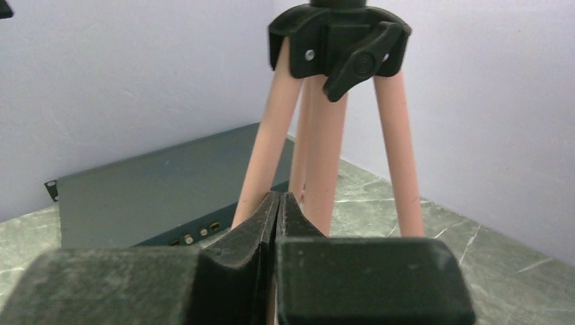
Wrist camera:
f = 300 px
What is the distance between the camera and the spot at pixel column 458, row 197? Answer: roughly 49.1 centimeters
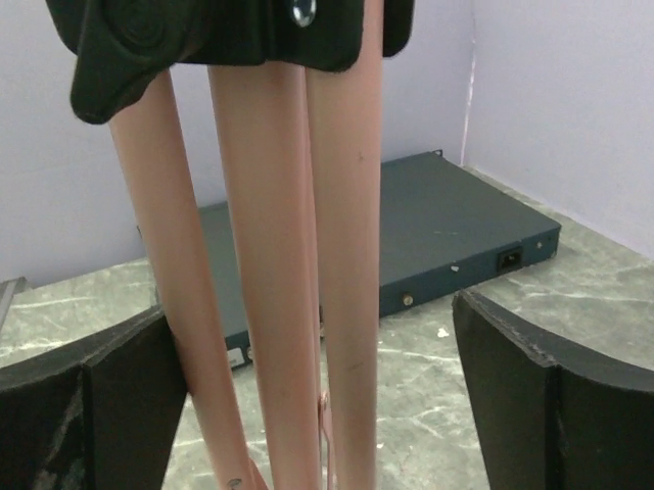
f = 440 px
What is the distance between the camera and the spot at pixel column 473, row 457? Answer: roughly 32.1 centimeters
